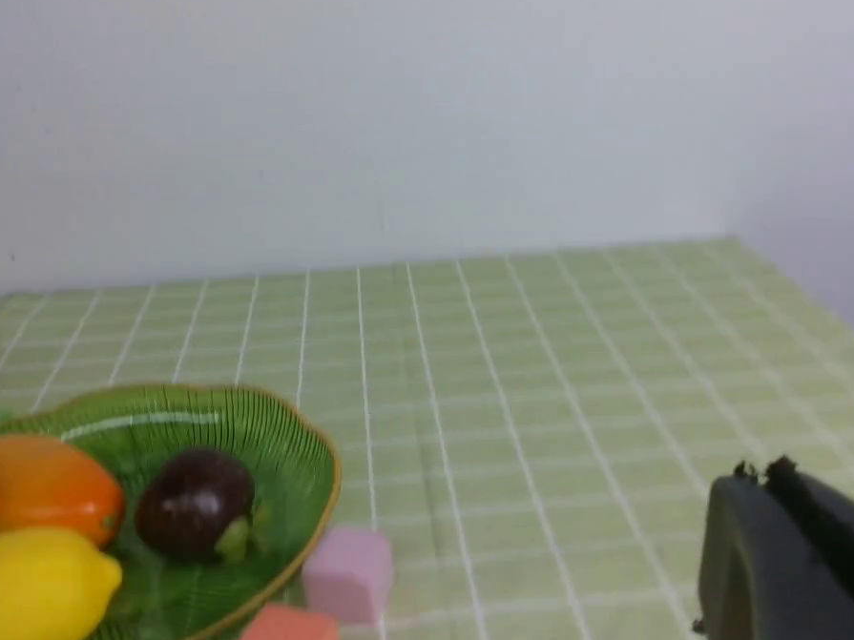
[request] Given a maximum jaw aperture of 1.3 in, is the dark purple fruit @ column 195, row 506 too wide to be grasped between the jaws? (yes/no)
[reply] yes
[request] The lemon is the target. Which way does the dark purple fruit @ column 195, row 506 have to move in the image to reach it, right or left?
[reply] left
